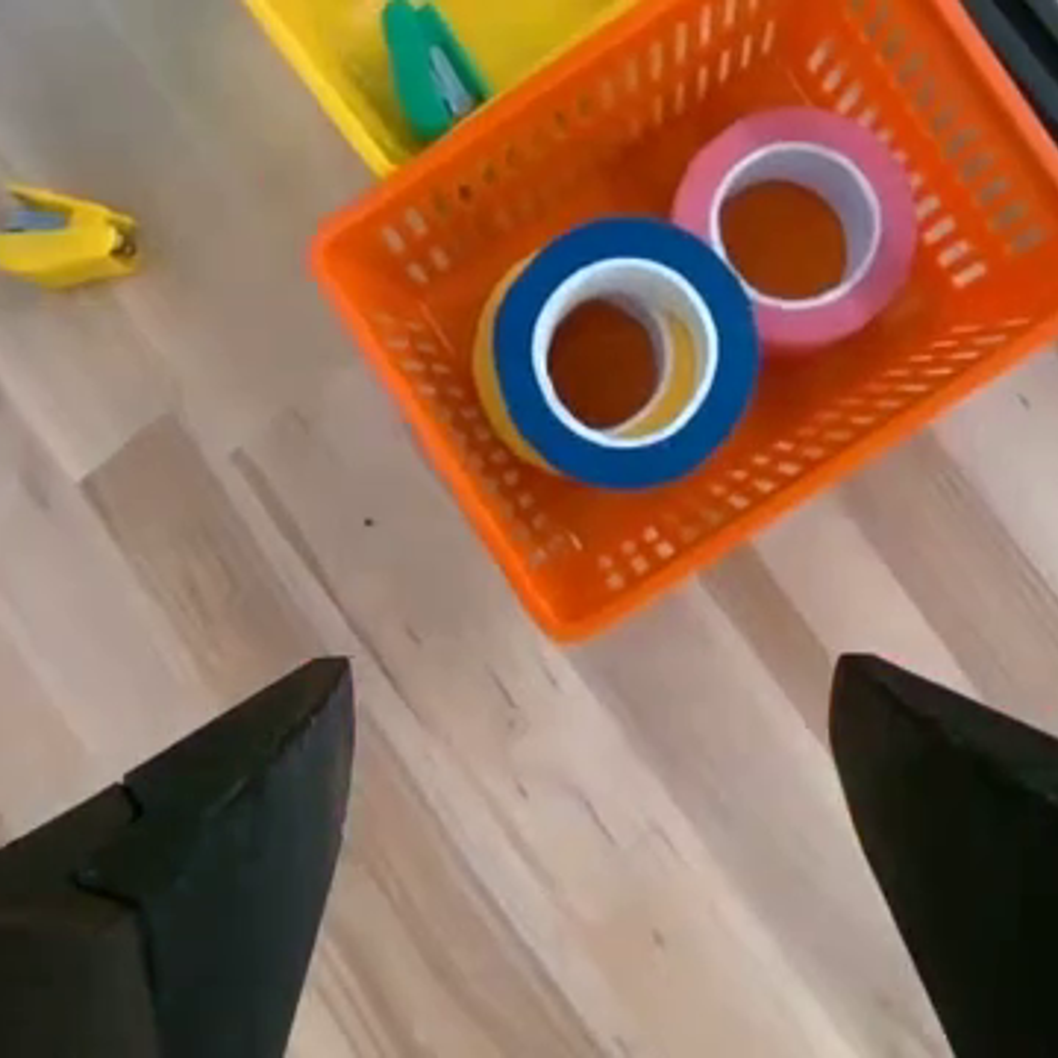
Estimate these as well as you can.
How far should the jaws open to grab the blue tape roll at (639, 260)?
[A] 6.0 cm
[B] 9.6 cm
Answer:
[A] 6.0 cm
At what distance from the camera does the pink tape appear?
[A] 43.4 cm
[B] 13.0 cm
[C] 23.8 cm
[D] 7.2 cm
Answer:
[C] 23.8 cm
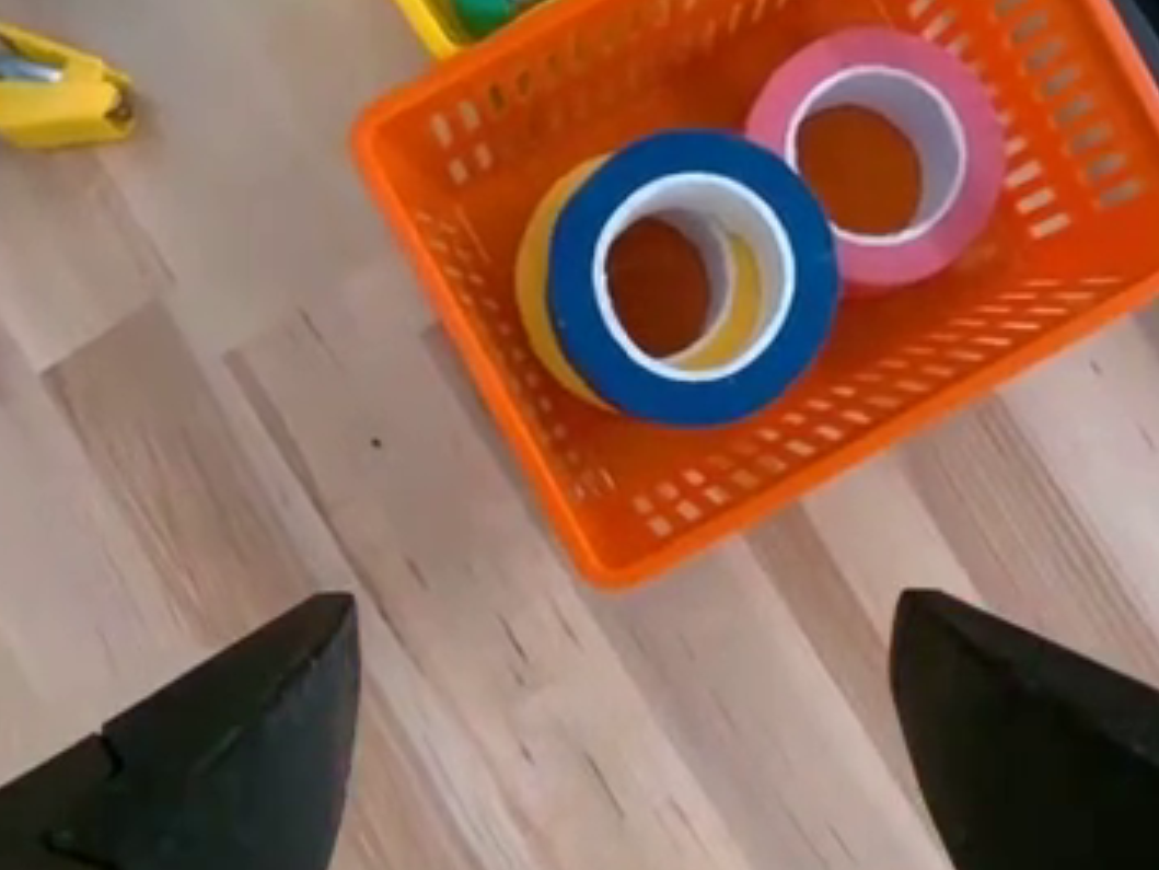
At what distance from the camera does the blue tape roll appear?
[A] 22.3 cm
[B] 11.0 cm
[C] 45.0 cm
Answer:
[A] 22.3 cm
